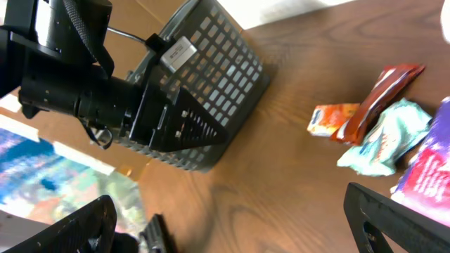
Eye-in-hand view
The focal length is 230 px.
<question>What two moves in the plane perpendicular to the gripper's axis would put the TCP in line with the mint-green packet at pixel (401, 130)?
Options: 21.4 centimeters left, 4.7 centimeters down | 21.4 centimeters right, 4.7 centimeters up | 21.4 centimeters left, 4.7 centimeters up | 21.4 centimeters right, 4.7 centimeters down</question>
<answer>21.4 centimeters right, 4.7 centimeters down</answer>
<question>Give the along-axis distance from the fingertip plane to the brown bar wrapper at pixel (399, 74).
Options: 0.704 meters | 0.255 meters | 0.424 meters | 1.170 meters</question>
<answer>0.255 meters</answer>
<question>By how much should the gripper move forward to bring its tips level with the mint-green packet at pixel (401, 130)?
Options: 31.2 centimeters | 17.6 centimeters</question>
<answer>17.6 centimeters</answer>
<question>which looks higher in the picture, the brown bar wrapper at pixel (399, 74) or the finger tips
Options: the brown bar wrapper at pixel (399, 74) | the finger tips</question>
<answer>the brown bar wrapper at pixel (399, 74)</answer>
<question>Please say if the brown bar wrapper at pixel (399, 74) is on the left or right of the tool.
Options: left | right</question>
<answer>right</answer>
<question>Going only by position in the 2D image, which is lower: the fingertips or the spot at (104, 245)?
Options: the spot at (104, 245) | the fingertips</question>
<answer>the spot at (104, 245)</answer>
